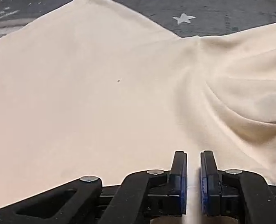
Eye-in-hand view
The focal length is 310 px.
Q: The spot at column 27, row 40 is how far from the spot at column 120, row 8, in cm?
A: Roughly 11.3cm in a straight line.
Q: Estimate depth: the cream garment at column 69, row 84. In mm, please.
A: Roughly 251mm.
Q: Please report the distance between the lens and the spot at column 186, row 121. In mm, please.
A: The depth is 189mm.
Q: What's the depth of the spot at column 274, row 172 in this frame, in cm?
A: Approximately 15.6cm.
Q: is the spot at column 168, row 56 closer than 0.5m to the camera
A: Yes
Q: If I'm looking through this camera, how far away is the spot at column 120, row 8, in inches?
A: Depth: 13.2in.
